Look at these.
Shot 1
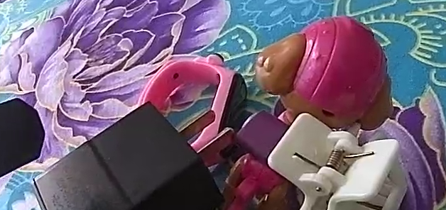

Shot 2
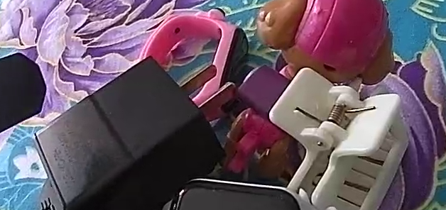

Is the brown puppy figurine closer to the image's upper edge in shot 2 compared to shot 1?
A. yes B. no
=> A. yes
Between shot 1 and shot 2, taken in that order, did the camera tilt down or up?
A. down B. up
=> A. down
